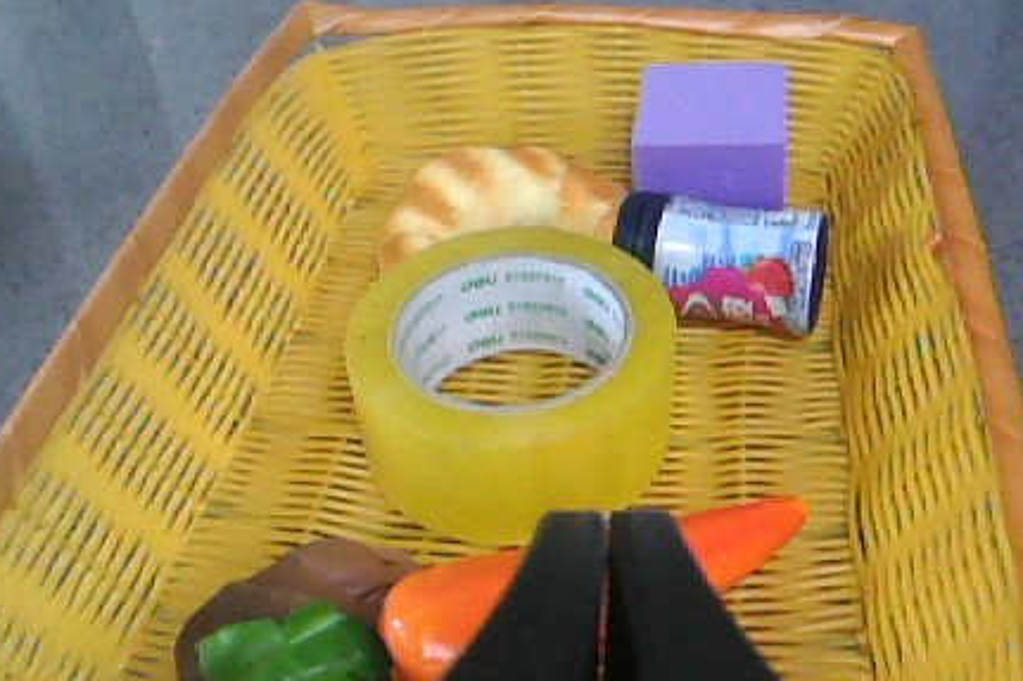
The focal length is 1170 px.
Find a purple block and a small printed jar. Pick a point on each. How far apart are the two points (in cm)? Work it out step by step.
Purple block: pixel (713, 134), depth ≈ 44.7 cm
Small printed jar: pixel (732, 264), depth ≈ 42.2 cm
Gap in the image plane ≈ 5.1 cm
Depth gap = 44.7 − 42.2 = 2.5 cm
Distance = √(gap in the image plane² + depth gap²) = √(5.1² + 2.5²) = 5.7 cm
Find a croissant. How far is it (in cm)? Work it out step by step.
Location: (497, 193)
Edges: (391, 212), (612, 184)
Size in the image = √((612 − 391)² + (212 − 184)²) = 223 px
Physical size ≈ 9.1 cm
Distance = focal length × physical size / size in the image = 1170 × 9.1 / 223 = 47.7 cm
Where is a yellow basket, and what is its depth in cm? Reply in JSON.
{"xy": [160, 269], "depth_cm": 39.3}
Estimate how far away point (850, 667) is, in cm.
33.6
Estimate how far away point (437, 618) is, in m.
0.303
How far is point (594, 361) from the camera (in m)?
0.428
